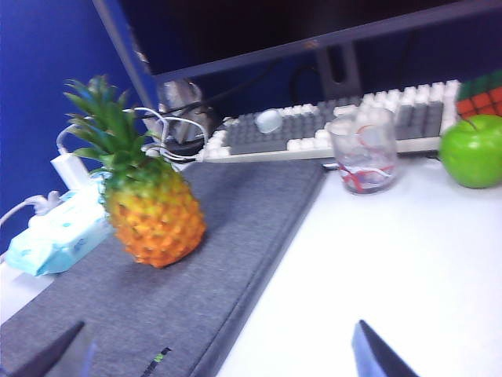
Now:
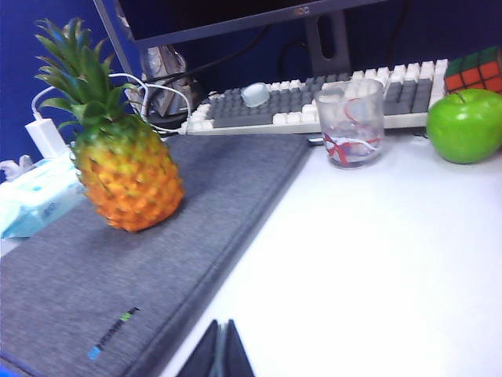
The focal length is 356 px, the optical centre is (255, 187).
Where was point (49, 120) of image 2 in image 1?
[74, 154]
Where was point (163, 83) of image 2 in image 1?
[180, 113]
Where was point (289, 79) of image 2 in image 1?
[301, 103]
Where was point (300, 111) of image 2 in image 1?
[314, 136]
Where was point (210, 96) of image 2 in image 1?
[225, 122]
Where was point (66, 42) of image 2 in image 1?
[92, 98]
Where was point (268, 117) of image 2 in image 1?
[282, 143]
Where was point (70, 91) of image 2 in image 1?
[98, 142]
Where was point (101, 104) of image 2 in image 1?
[127, 152]
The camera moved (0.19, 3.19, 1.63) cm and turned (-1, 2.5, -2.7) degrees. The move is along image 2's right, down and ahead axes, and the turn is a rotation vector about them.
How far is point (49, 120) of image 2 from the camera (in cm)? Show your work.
Match in image 1: (74, 154)
Lens distortion: small
Corrected for the turn = (74, 154) rotated by (1, -2.5, 2.7) degrees = (56, 138)
Shift in y = 138 − 120 = 18 px
Pixels from centre = 138 − 187 = -49 px
Depth = (focal length × move down − pixels from centre × move ahead) ÷ shift = (356 × 3.19 − (-49) × 1.63) ÷ 18 = (1135.64 − (-79.87)) ÷ 18 = 1215.51 ÷ 18 = 67.5 cm
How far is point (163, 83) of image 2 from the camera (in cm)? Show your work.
Match in image 1: (180, 113)
Lens distortion: small
Corrected for the turn = (180, 113) rotated by (1, -2.5, 2.7) degrees = (167, 102)
Shift in y = 102 − 83 = 19 px
Pixels from centre = 102 − 187 = -85 px
Depth = (focal length × move down − pixels from centre × move ahead) ÷ shift = (356 × 3.19 − (-85) × 1.63) ÷ 19 = (1135.64 − (-138.55)) ÷ 19 = 1274.19 ÷ 19 = 67.1 cm
